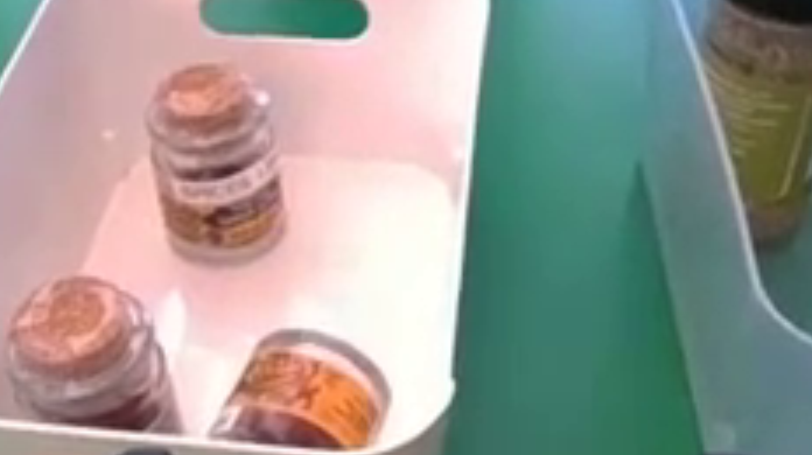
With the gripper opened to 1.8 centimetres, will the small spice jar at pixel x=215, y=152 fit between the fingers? nope
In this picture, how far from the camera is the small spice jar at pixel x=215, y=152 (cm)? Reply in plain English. The distance from the camera to the small spice jar at pixel x=215, y=152 is 34.9 centimetres.
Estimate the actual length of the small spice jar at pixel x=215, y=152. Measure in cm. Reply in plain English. The length of the small spice jar at pixel x=215, y=152 is about 6.4 centimetres.
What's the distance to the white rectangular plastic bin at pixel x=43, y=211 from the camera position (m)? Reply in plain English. The camera is separated from the white rectangular plastic bin at pixel x=43, y=211 by 0.350 metres.
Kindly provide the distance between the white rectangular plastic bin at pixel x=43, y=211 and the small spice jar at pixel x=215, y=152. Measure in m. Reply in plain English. The white rectangular plastic bin at pixel x=43, y=211 and the small spice jar at pixel x=215, y=152 are 0.056 metres apart.
